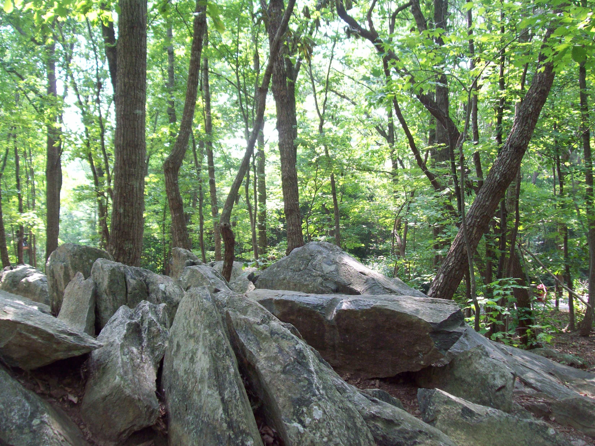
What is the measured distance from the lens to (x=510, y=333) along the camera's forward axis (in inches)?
241

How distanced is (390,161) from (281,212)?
6.89 m

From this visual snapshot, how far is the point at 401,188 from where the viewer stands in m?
11.3

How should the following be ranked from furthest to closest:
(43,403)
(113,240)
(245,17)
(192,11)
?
(245,17), (192,11), (113,240), (43,403)

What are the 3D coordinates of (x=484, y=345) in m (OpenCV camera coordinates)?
(1.97, 1.29, 3.76)

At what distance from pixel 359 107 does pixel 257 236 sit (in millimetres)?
7274

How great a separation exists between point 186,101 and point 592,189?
8.92 m

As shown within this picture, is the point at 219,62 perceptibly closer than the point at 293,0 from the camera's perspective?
No

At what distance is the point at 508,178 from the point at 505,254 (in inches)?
76.8

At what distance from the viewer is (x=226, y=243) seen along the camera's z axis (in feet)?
19.3

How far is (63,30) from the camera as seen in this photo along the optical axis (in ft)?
39.8

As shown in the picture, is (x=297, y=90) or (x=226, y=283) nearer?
(x=226, y=283)

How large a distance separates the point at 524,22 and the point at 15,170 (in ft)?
72.2

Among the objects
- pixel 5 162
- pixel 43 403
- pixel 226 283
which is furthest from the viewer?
pixel 5 162

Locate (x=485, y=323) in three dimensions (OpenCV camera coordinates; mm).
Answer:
(3718, 1983, 7051)

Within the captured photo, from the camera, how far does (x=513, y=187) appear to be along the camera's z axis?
7195mm

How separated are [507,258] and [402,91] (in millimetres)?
4062

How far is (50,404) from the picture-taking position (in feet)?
6.35

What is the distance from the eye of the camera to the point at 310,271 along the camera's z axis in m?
5.40

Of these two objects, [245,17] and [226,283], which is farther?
[245,17]

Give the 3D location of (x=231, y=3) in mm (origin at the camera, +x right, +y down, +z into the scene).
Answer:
(-1680, -5567, 9031)

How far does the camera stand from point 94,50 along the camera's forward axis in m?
9.95

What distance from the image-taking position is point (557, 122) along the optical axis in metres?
8.00
